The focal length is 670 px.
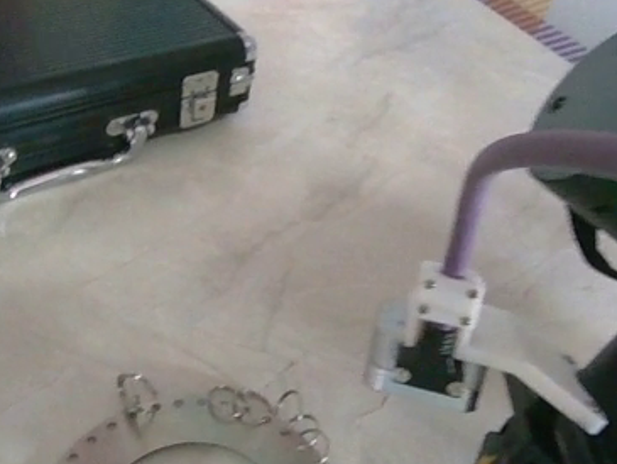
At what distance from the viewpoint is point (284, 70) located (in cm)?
57.7

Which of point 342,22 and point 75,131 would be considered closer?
point 75,131

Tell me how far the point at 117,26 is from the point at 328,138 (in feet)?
0.581

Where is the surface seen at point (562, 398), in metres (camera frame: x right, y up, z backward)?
(0.084, -0.055, -0.221)

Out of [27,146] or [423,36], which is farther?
[423,36]

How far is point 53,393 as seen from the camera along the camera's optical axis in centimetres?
32.6

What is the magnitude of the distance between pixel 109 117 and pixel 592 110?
0.310 meters

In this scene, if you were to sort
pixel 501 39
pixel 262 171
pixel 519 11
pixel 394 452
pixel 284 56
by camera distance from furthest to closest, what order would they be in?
1. pixel 519 11
2. pixel 501 39
3. pixel 284 56
4. pixel 262 171
5. pixel 394 452

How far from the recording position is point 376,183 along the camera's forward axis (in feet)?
1.619

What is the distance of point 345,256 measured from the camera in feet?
1.424

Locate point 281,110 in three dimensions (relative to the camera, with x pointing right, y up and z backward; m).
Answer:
(-0.022, 0.097, -0.533)

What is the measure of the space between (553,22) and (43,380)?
70.8 centimetres

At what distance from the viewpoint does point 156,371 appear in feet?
1.137

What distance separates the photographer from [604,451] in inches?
8.61

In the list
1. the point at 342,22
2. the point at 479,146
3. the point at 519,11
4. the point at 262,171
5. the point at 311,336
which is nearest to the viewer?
the point at 311,336

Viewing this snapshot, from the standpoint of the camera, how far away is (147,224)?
41.7cm

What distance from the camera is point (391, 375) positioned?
228 millimetres

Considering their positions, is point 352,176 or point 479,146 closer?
point 352,176

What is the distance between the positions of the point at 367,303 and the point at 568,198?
0.226 metres

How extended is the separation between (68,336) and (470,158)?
34.3cm

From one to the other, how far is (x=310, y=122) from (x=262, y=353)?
0.223 meters

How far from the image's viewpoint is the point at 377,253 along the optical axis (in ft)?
1.453

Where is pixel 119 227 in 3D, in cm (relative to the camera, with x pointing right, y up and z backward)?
(-11.8, 0.3, -41.1)
